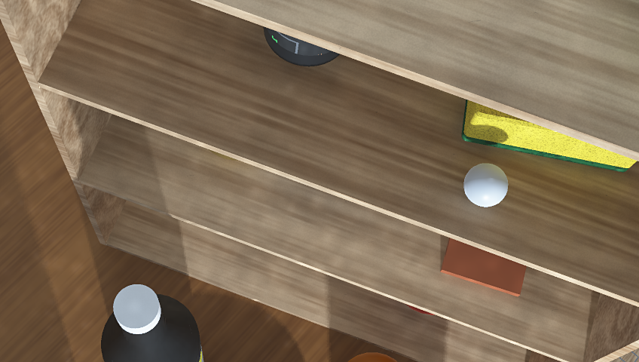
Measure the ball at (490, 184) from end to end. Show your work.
Actual span ≈ 2.7 cm
Edges: (463, 184), (507, 184)
Span in pixels = 507 − 463 = 44 px
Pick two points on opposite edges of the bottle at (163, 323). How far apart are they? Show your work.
Actual span ≈ 6.8 cm
Edges: (106, 323), (196, 323)
Span in pixels = 196 − 106 = 90 px
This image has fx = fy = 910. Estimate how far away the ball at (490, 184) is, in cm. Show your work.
Depth = focal length × actual span ÷ span in pixels = 910 × 2.7 ÷ 44 = 55.8 cm
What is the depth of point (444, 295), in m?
0.75
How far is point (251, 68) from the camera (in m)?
0.61
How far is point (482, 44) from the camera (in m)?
0.43
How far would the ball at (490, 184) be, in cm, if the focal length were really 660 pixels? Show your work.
Depth = focal length × actual span ÷ span in pixels = 660 × 2.7 ÷ 44 = 40.5 cm
